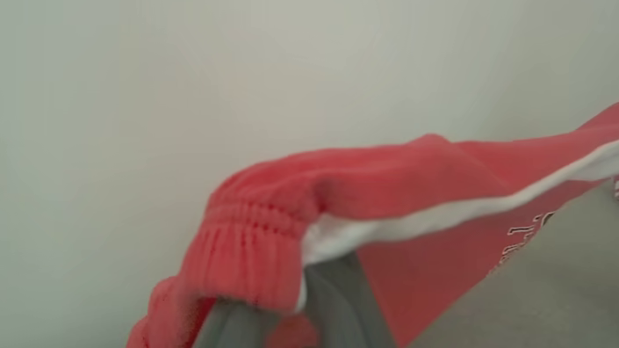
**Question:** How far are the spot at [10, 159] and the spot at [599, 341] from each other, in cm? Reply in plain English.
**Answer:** The segment joining the spot at [10, 159] and the spot at [599, 341] has a length of 44.8 cm.

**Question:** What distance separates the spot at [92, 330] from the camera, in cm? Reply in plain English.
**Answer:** Seen from the camera, the spot at [92, 330] lies at a depth of 36.3 cm.

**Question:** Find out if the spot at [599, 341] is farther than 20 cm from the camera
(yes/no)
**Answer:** Yes

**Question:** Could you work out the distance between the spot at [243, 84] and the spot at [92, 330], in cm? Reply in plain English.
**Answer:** The estimated distance from the spot at [92, 330] to the spot at [243, 84] is 25.6 cm.

